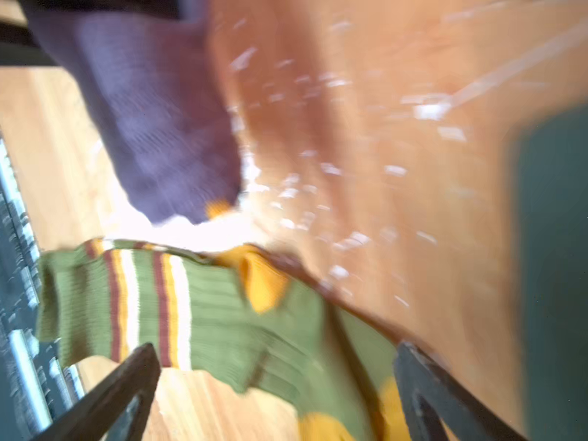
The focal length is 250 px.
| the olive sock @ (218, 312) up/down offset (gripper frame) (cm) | 6.7 down |
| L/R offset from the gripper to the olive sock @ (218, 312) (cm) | 4.5 left |
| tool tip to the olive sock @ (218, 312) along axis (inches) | 3.2 |
